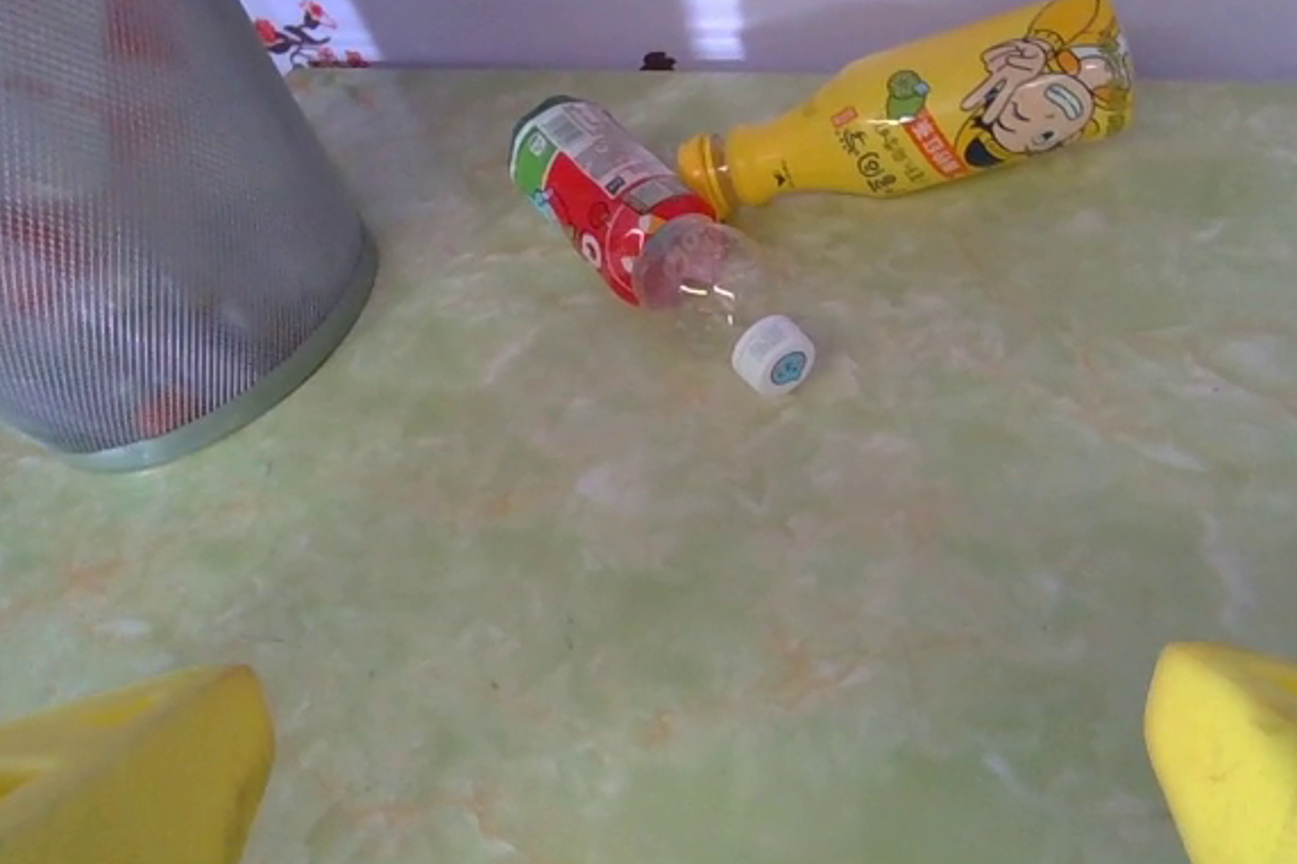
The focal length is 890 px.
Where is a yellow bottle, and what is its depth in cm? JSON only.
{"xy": [958, 103], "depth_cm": 38.9}
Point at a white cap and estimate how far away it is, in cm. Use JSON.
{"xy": [769, 352], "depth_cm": 34.9}
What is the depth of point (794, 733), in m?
0.284
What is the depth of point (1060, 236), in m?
0.401
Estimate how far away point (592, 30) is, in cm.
60.9
